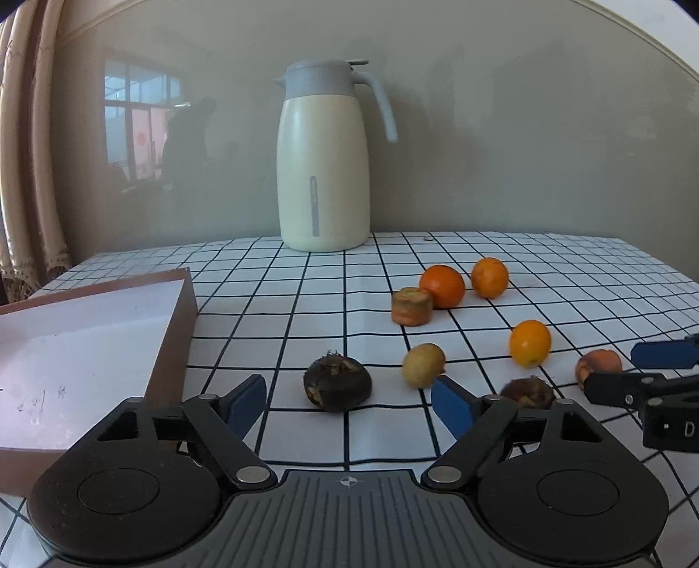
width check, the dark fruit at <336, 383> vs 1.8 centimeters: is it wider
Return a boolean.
true
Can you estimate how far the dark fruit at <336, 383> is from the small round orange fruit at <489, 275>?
19.3 centimeters
